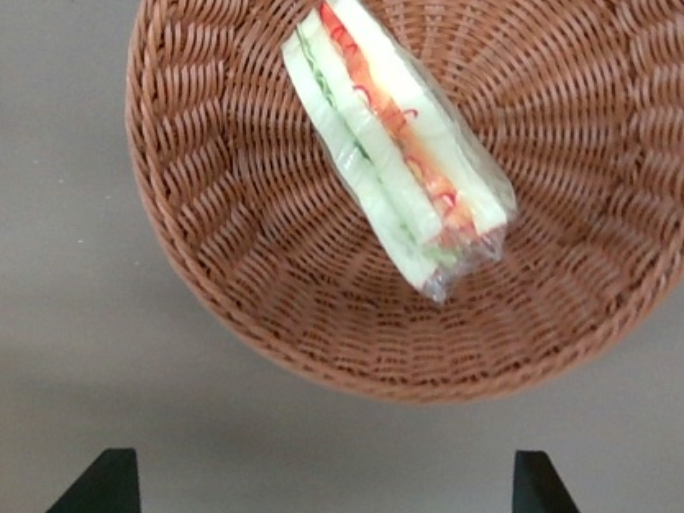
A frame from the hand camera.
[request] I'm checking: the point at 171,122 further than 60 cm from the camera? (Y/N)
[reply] N
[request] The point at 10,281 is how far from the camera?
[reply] 41.6 cm
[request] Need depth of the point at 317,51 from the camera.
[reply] 29.5 cm
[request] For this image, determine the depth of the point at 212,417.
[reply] 44.0 cm
